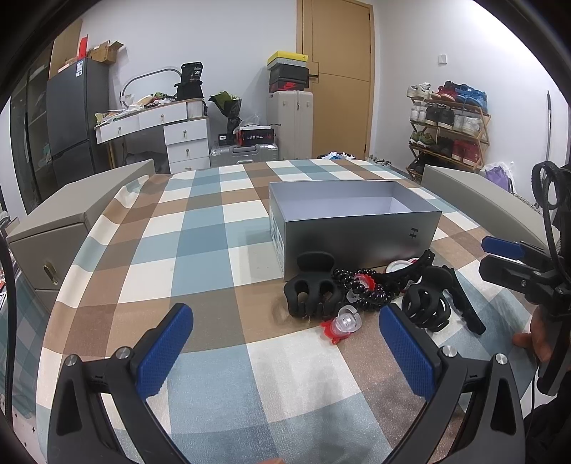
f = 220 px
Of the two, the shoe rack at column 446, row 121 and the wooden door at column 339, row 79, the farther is the wooden door.
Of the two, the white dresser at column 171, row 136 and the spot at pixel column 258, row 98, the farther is the spot at pixel column 258, row 98.
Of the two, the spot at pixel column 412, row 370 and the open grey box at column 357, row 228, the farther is the open grey box at column 357, row 228.
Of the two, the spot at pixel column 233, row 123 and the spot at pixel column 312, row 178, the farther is the spot at pixel column 233, row 123.
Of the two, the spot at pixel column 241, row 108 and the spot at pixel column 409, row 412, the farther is the spot at pixel column 241, row 108.
